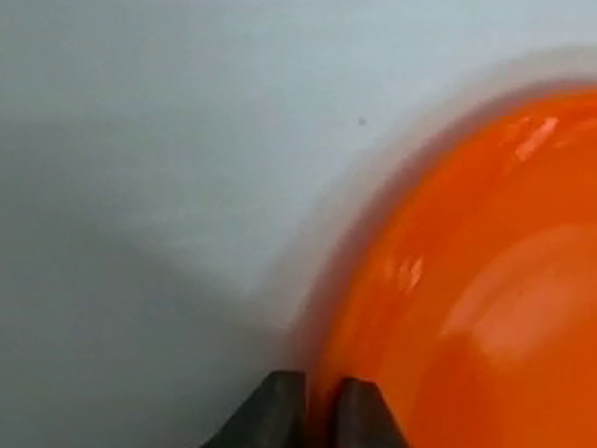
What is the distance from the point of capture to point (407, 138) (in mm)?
152

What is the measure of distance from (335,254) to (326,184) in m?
0.012

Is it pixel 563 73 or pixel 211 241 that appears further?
pixel 563 73

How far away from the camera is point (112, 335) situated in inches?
5.01

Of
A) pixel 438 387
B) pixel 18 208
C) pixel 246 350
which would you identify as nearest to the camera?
pixel 18 208

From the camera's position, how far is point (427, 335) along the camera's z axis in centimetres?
15.9

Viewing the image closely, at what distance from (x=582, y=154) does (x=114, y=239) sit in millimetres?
96

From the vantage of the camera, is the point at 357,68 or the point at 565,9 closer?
the point at 357,68

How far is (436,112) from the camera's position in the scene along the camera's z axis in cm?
15.5

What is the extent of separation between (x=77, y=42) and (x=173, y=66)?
1.4 centimetres

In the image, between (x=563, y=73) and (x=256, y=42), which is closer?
(x=256, y=42)

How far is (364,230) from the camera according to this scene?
0.150 metres

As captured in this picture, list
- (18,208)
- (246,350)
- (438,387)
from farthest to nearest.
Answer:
(438,387) > (246,350) > (18,208)

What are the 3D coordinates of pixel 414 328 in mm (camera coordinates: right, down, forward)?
(22, 19, 157)

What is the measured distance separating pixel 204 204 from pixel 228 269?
0.038 feet

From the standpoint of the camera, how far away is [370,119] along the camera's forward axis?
14.7 cm

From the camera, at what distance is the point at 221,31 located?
12.9 cm

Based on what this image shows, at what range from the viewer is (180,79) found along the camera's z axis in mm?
127

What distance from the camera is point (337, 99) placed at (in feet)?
0.469

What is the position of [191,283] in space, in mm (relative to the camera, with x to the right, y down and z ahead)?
(-16, 9, 133)

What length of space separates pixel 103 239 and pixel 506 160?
7.7 cm

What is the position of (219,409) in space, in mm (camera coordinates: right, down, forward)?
(-13, 30, 139)

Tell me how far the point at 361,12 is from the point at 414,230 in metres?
0.039
